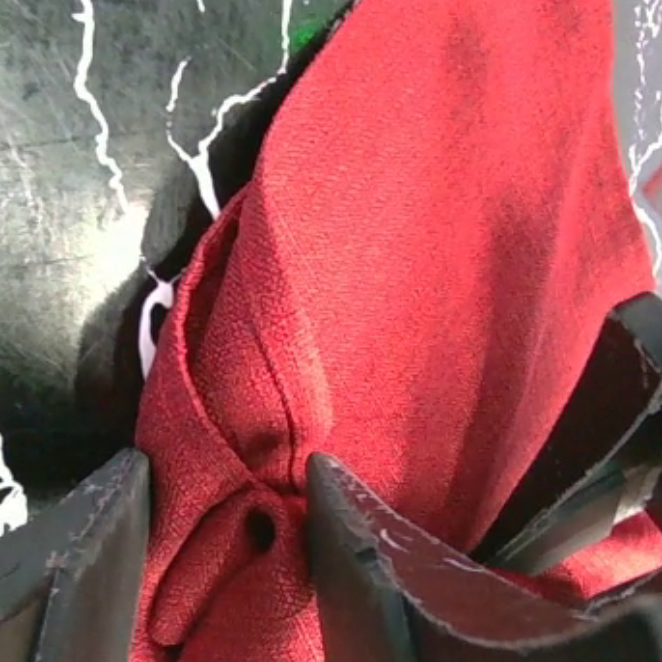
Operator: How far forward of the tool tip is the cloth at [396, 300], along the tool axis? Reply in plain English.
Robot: The gripper's remaining advance to be level with the cloth at [396, 300] is 4.8 centimeters.
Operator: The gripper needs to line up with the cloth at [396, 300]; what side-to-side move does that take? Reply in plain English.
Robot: Compared with the fingertips, the cloth at [396, 300] sits off to the side by 4.0 centimeters to the right.
